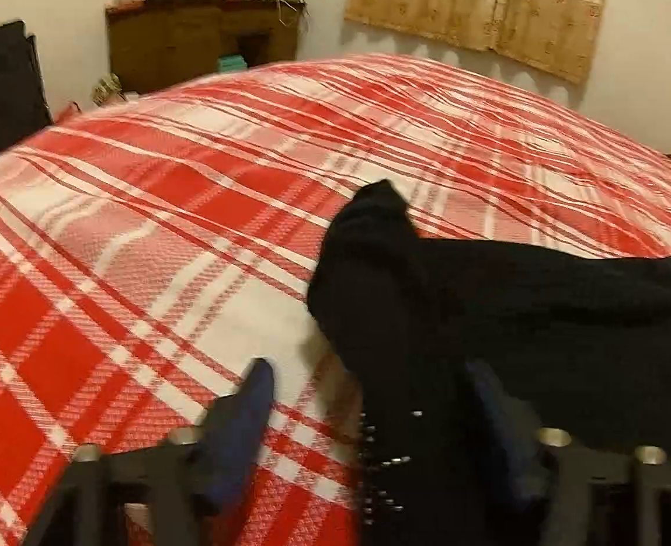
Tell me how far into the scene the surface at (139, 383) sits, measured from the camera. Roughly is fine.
11 cm from the camera.
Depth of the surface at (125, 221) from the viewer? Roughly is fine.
Looks like 16 cm.
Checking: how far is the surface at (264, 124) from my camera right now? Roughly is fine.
Maybe 29 cm.
